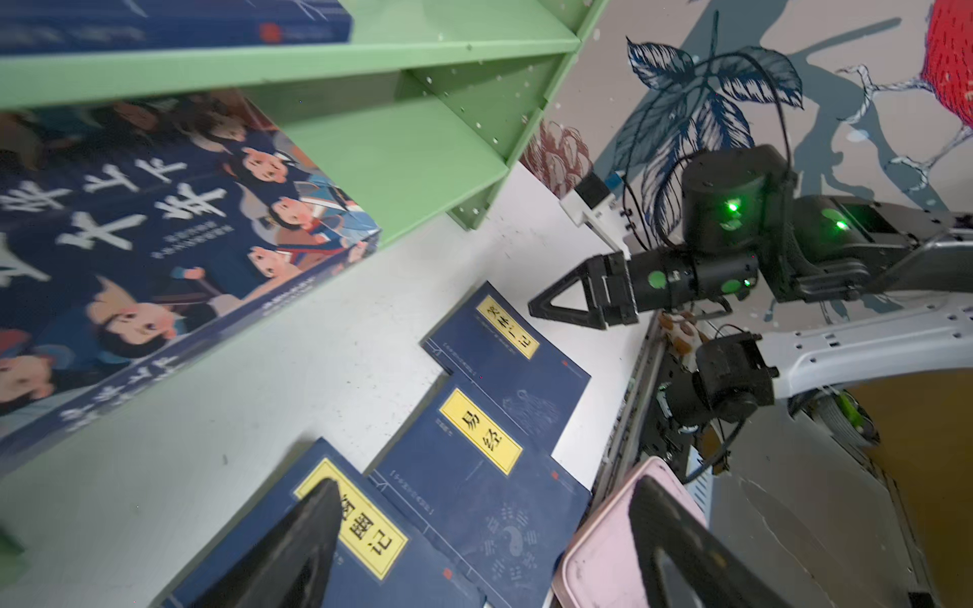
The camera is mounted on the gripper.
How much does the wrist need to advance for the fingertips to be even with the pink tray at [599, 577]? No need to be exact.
11 centimeters.
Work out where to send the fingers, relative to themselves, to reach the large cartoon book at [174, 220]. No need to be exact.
17 centimeters to the left, 4 centimeters up and 13 centimeters forward.
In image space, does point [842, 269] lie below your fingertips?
No.
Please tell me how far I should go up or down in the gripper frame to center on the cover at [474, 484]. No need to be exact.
21 centimeters down.
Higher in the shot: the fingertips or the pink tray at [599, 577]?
The fingertips.
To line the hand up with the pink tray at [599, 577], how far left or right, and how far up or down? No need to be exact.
11 centimeters to the right and 27 centimeters down.
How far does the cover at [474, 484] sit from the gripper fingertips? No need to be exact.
26 centimeters.
